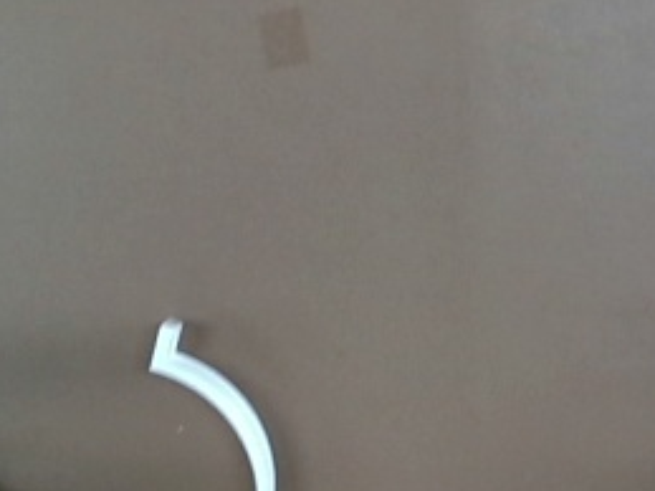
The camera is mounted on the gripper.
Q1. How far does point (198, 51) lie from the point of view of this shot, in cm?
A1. 54.2

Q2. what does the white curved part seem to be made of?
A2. Probably white plastic

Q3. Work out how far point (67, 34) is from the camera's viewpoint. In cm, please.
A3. 54.5

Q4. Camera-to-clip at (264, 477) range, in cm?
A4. 54.6

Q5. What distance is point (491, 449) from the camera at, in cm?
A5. 55.2

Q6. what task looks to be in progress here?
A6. No clear task is visible; the camera is just looking at a mostly empty brown surface with a white curved piece at the bottom.

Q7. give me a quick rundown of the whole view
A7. A plain brownish surface fills most of the frame. A white curved piece with a short bent tip comes in from the bottom edge, left of center, and there's a slightly darker brown square patch near the top. The image is a bit blurry and otherwise empty.

